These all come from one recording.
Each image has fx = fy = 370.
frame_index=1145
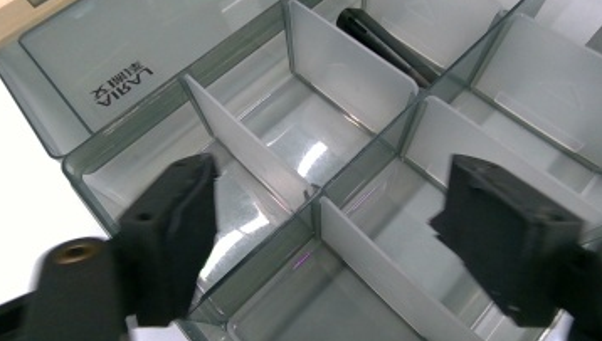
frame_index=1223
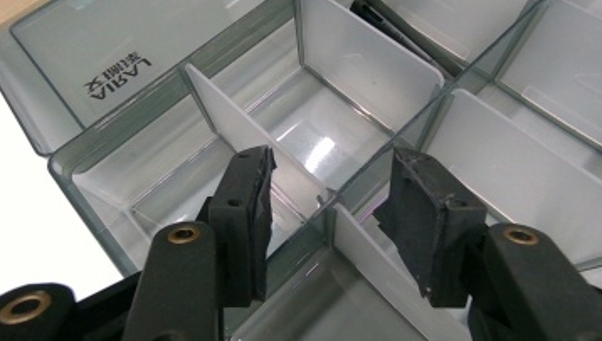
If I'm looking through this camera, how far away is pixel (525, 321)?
0.044 m

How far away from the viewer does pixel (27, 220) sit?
0.141 m

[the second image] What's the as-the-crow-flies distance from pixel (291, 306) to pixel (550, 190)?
0.085 m

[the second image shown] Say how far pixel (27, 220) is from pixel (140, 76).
0.071 m

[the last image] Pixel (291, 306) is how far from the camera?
0.119 m

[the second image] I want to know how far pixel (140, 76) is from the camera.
0.143 m

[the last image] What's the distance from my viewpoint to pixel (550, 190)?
0.099 m

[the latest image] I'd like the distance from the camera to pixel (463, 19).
0.143 m

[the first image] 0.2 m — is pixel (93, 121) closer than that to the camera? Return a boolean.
true

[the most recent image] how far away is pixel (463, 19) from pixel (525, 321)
0.132 m

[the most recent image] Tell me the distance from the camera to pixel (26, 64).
0.175 m

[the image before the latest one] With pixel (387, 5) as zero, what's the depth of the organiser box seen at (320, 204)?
-0.063 m

